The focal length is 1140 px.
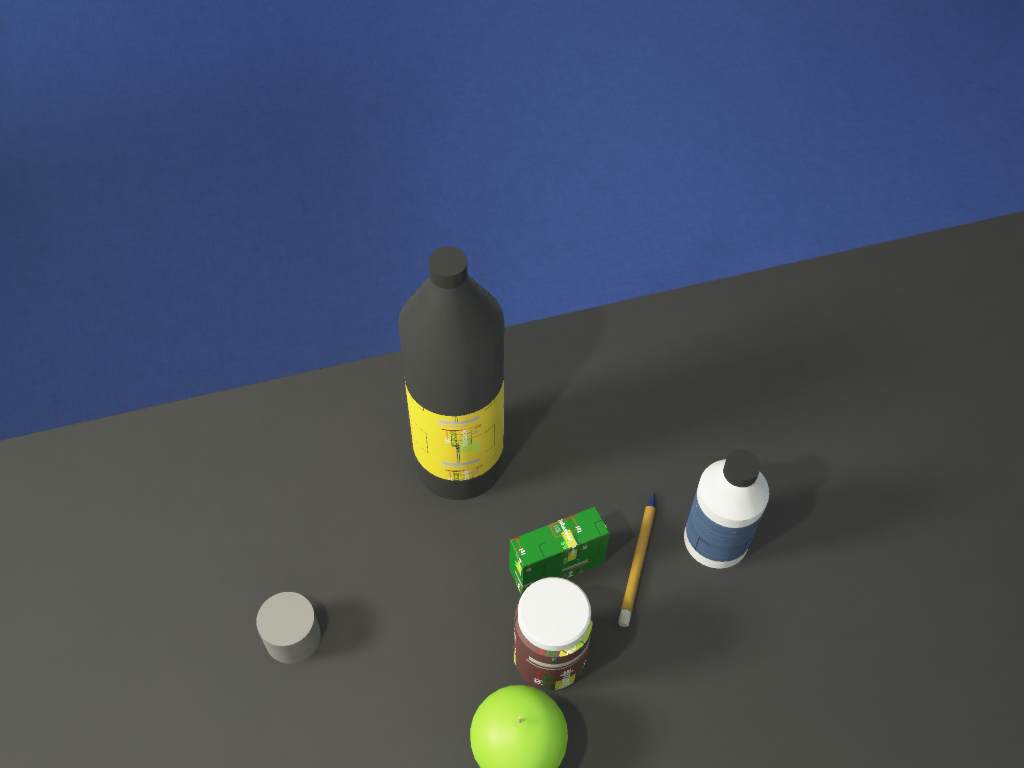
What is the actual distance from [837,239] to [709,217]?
0.836ft

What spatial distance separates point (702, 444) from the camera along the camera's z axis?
1.151m

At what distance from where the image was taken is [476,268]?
7.228ft

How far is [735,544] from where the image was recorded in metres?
1.033

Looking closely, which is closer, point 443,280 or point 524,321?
point 443,280

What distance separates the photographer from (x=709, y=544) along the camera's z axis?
1042 mm

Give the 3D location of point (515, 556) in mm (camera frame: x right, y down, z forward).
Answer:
(3, 155, 1021)

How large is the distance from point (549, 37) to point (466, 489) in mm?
1731

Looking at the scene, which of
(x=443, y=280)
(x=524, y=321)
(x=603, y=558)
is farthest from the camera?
(x=524, y=321)

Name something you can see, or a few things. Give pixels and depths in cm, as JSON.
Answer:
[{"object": "pen", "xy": [637, 563], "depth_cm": 106.7}, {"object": "cylinder", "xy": [288, 627], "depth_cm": 99.3}]

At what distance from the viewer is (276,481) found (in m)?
1.123

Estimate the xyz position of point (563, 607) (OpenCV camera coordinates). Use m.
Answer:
(0.042, 0.184, 0.937)

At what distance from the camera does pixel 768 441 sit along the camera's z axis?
1.153 meters

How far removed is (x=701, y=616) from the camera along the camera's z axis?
3.441 ft

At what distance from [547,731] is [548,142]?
1.673m

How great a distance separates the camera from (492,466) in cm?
108.8

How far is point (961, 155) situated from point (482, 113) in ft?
3.320

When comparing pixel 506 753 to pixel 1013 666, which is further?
pixel 1013 666
